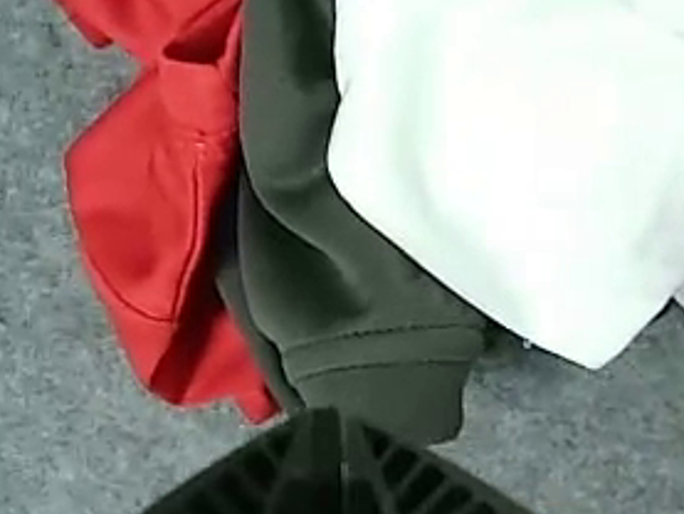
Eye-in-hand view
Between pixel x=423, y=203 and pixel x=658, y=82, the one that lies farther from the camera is pixel x=423, y=203.
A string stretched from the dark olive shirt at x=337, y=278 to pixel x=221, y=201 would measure 4.6 cm.
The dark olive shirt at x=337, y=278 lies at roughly 23.9 cm from the camera.
